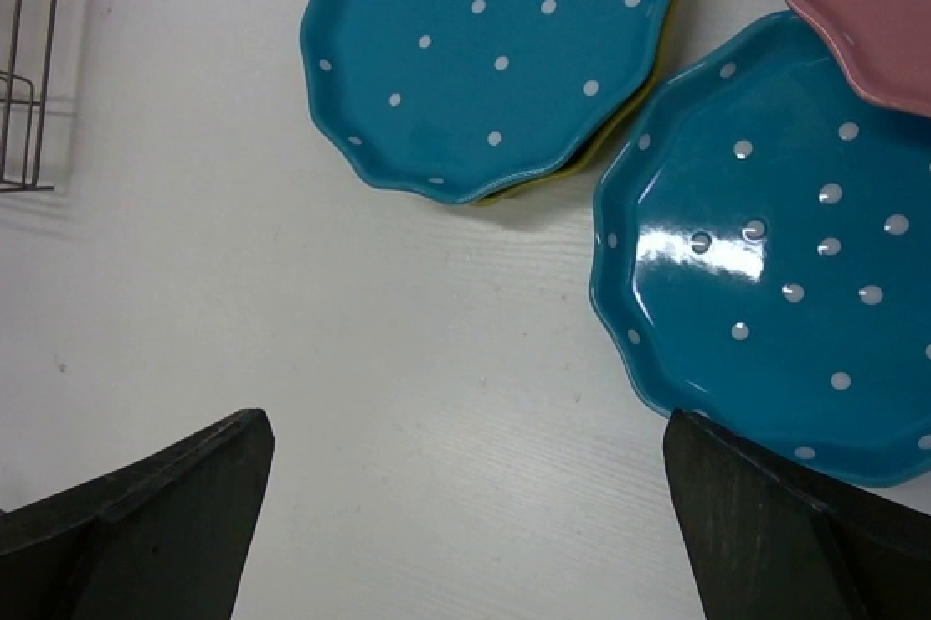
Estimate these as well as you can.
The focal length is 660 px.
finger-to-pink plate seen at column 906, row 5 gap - 9 in.
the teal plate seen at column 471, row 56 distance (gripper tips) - 9 in.
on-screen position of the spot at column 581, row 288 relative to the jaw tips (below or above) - Above.
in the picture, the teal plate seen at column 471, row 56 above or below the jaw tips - Above.
